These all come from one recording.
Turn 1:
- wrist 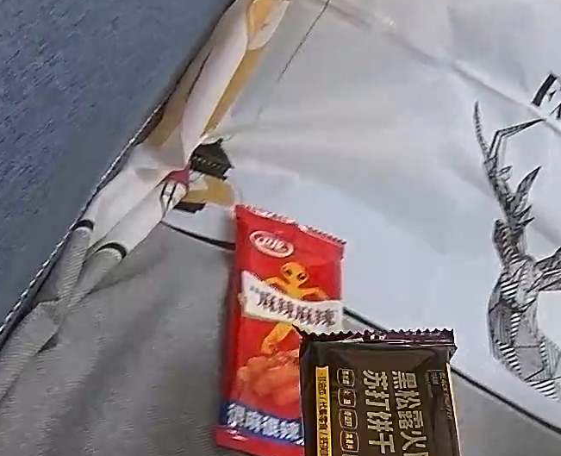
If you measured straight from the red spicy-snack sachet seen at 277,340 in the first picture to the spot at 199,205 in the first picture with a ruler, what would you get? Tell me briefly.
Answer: About 101 millimetres apart.
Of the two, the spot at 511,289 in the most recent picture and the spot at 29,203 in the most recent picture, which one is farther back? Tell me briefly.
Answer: It's the spot at 511,289 in the most recent picture.
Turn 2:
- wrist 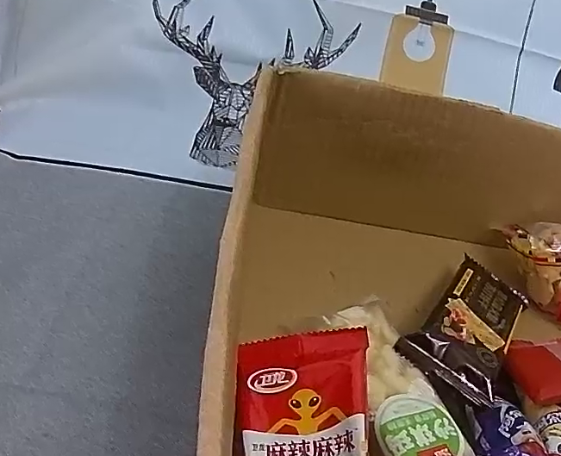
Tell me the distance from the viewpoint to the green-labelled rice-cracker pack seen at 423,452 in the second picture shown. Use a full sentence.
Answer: The camera is 257 millimetres from the green-labelled rice-cracker pack seen at 423,452 in the second picture shown.
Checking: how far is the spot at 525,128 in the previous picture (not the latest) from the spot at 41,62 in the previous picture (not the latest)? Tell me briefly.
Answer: About 354 millimetres.
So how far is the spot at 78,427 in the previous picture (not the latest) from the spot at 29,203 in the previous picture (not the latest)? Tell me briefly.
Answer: Around 102 millimetres, point to point.
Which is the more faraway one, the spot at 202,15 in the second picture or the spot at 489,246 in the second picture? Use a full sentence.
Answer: The spot at 202,15 in the second picture is the more distant one.
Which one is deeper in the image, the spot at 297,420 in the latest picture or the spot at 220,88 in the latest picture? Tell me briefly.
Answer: the spot at 220,88 in the latest picture
